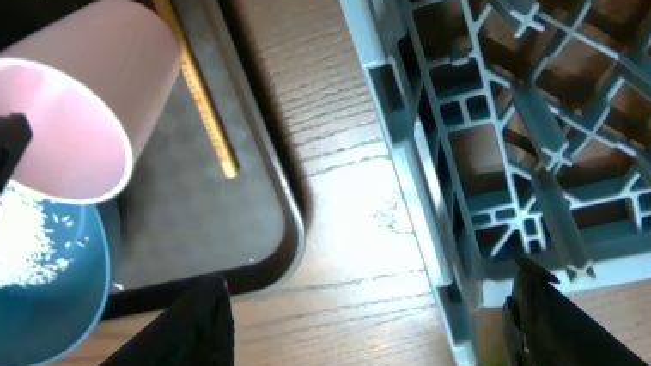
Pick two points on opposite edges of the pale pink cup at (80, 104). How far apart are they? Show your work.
Physical span ≈ 7.5 cm
Opposite edges: (41, 31), (124, 186)
Apparent span = sqrt((124 - 41)^2 + (186 - 31)^2) = 176 px
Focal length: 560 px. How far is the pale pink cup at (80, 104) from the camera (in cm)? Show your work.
Distance = focal length * physical span / apparent span = 560 * 7.5 / 176 = 23.9 cm
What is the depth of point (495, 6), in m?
0.26
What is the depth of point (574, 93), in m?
0.29
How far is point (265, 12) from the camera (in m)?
0.30
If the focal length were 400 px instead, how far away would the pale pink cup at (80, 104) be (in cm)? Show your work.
Distance = focal length * physical span / apparent span = 400 * 7.5 / 176 = 17.0 cm
